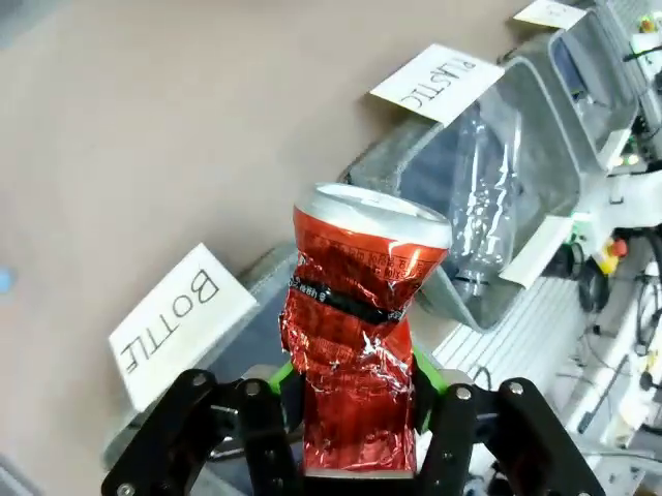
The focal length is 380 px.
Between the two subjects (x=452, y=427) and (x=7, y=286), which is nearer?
(x=452, y=427)

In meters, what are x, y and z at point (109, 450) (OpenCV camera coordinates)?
(-0.189, 0.167, 0.248)

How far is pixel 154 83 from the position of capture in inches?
12.57

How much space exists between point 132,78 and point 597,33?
30.41 inches

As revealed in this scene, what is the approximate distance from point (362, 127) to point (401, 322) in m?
0.332

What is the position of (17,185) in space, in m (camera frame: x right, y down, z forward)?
(-0.309, -0.067, 0.270)

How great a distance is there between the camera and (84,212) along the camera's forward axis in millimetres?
302

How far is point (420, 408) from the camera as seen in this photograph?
4.72 inches

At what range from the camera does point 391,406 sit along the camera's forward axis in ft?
0.380

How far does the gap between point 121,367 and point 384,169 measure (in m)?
0.297

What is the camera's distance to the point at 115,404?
32.0 cm

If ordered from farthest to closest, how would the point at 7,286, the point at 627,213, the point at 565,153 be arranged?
the point at 627,213, the point at 565,153, the point at 7,286

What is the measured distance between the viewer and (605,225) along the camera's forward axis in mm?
683

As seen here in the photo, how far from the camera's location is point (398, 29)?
16.60 inches

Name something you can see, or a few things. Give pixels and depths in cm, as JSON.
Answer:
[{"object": "red can", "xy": [357, 332], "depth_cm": 11.8}]

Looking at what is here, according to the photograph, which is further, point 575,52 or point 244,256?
point 575,52

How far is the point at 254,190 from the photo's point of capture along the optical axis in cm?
36.8

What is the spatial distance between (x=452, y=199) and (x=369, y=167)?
14.4 cm
